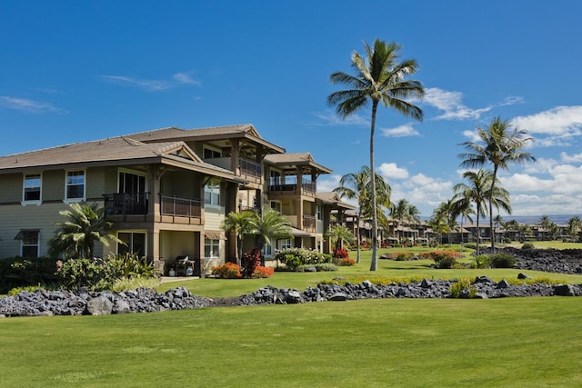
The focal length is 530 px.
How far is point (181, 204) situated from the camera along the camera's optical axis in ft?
91.8

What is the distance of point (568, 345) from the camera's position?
9586mm

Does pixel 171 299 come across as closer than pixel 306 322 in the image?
No

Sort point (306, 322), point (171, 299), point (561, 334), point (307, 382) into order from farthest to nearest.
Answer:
point (171, 299) > point (306, 322) > point (561, 334) > point (307, 382)

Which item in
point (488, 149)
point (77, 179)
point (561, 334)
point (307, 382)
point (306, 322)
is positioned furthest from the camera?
point (488, 149)

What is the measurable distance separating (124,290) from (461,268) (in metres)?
27.7

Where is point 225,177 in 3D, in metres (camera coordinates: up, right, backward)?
(0.96, -3.83, -30.98)

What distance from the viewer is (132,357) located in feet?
30.4

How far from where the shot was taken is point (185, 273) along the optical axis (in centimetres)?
2888

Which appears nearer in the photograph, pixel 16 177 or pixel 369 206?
pixel 16 177

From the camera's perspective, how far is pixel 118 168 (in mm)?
26312

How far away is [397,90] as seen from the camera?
36500mm

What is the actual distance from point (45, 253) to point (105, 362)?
68.0 ft

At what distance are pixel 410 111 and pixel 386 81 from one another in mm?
3031

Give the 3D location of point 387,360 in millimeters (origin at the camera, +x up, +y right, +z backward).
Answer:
(-2819, 1640, -8914)

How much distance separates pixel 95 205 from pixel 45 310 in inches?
441

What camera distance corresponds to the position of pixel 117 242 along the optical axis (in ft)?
83.8

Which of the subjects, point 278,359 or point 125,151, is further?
point 125,151

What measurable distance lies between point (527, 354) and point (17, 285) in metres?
21.4

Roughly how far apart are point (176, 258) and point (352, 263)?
20.2m

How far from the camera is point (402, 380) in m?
7.55

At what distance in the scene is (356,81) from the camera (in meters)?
36.7

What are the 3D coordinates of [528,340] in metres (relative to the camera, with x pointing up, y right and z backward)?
(-2.88, 4.68, -10.37)
